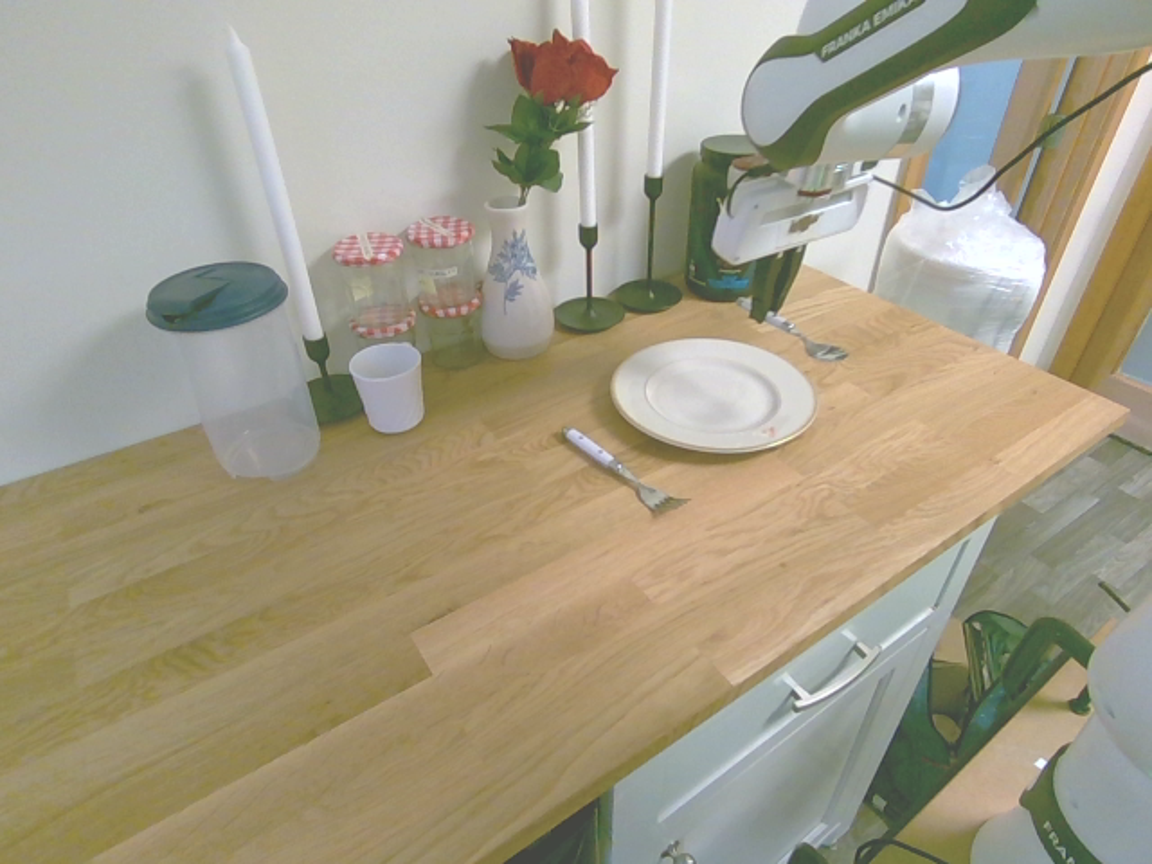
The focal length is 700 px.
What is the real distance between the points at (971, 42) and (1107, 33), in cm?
6.7
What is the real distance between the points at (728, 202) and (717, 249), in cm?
5.2
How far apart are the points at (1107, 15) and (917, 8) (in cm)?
10.0
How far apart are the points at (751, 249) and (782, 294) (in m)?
0.11
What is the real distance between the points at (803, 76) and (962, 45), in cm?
12.1
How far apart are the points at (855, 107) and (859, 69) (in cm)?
2.8
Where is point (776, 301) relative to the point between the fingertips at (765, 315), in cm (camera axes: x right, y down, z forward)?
0.7, -1.3, -2.0
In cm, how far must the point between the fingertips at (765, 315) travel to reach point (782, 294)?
3.6
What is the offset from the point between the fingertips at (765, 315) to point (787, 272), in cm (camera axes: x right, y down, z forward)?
1.2, -4.1, -4.6
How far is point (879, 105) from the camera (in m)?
0.54
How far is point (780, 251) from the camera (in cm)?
75.0
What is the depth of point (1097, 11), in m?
0.38
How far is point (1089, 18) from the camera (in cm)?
38.3
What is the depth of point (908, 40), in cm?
44.0
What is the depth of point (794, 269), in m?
0.79
